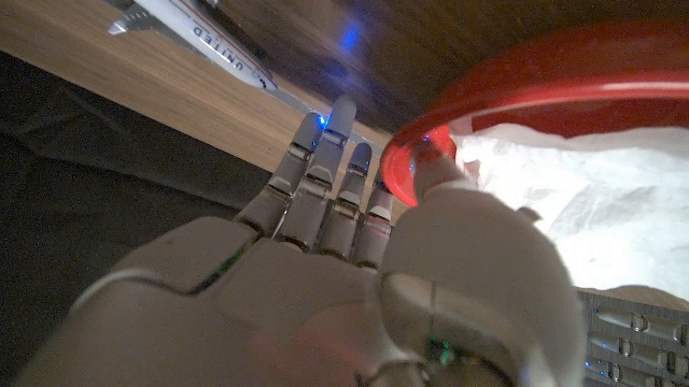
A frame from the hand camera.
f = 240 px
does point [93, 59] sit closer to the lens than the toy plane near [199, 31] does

nope

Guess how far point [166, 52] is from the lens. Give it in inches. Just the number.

7.5

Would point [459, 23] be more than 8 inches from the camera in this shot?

nope

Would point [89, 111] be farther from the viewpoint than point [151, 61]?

yep

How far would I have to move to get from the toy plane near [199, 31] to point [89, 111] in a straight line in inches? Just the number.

14.4

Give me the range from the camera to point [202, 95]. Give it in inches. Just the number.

9.5

